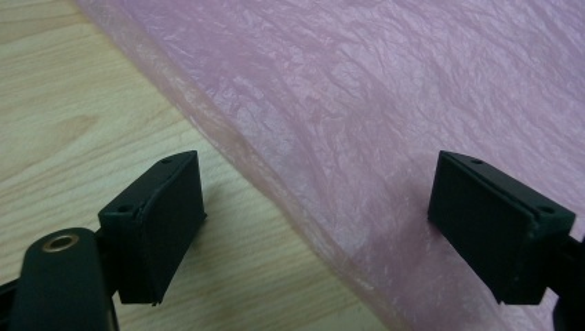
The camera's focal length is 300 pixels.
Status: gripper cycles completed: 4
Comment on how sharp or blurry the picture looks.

The picture is slightly soft, but the main surfaces and wrinkles are still clear.

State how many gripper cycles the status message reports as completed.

4 cycles

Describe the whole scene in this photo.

A sheet of thin, wrinkled, pinkish-purple translucent plastic lies over part of a light wood-grain surface, its edge running diagonally across the view. Two dark gripper fingers reach in from the left and right sides, with an open gap between them.

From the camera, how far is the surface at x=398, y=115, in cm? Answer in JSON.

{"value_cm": 11}

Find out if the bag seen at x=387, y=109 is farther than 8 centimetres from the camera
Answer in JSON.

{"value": true}

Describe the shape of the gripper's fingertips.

They are blocky, with flat faces and angular edges.

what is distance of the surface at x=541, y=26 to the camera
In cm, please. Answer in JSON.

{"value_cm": 13}

